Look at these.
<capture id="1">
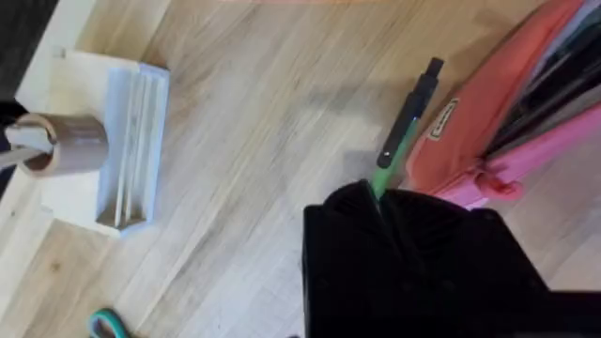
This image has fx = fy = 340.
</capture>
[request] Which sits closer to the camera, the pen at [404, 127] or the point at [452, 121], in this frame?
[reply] the pen at [404, 127]
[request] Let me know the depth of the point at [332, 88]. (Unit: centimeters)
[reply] around 34.6 cm
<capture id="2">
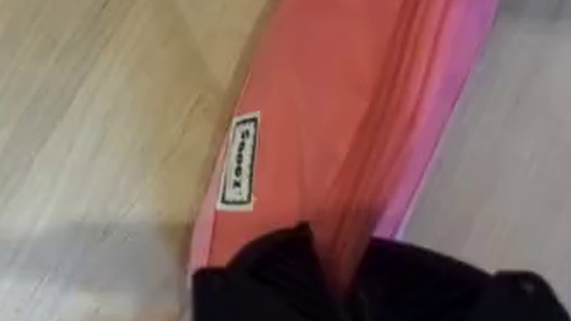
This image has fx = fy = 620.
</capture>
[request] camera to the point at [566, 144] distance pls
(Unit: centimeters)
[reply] around 30.6 cm
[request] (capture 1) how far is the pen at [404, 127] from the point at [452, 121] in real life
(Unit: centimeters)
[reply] around 10.6 cm
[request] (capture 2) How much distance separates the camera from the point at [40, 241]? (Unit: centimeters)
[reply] around 25.6 cm
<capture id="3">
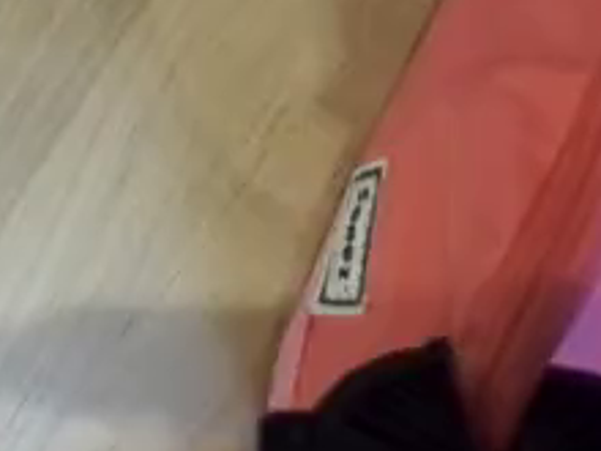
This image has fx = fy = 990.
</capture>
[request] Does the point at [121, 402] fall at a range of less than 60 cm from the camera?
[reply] yes
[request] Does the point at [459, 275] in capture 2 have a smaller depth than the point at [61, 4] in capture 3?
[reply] yes
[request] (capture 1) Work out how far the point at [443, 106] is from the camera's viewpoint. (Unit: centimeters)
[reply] around 32.1 cm
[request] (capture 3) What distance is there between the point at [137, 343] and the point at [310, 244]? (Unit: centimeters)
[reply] around 5.4 cm
